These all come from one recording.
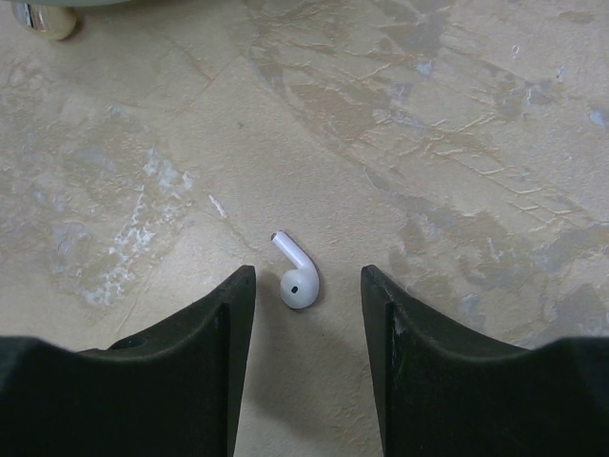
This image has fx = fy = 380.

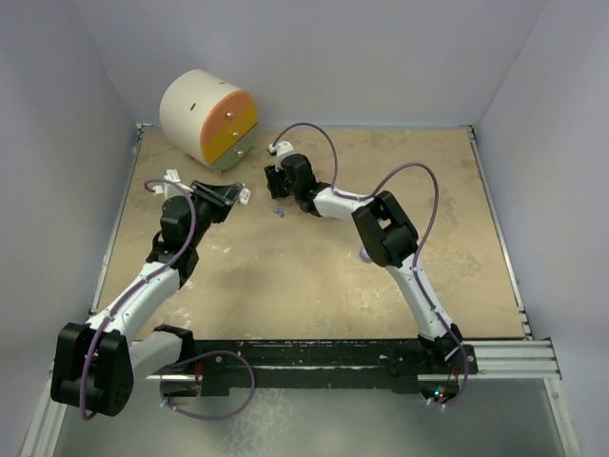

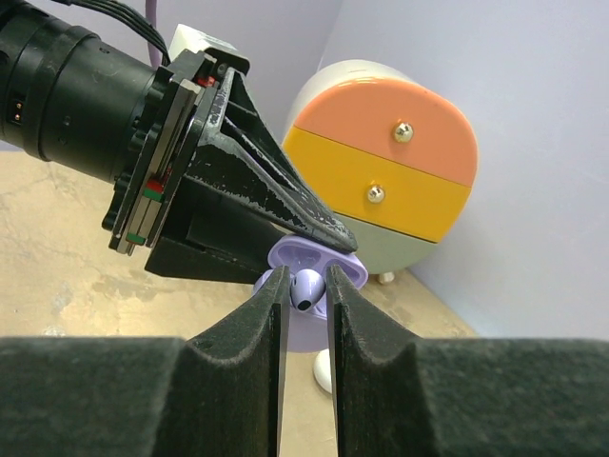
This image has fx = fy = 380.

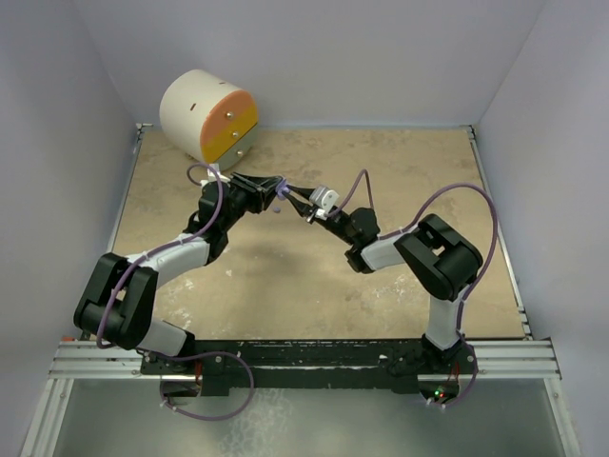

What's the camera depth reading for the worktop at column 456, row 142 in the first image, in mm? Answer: 161
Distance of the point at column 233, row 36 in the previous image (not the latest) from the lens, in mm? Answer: 612
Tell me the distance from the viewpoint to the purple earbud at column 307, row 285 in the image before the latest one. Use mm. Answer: 140
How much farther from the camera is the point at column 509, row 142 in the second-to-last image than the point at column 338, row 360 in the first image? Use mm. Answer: 338
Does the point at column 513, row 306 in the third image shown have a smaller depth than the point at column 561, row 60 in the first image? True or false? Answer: False.
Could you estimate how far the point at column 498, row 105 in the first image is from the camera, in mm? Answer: 163
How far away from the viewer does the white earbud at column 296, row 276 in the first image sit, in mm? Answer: 146
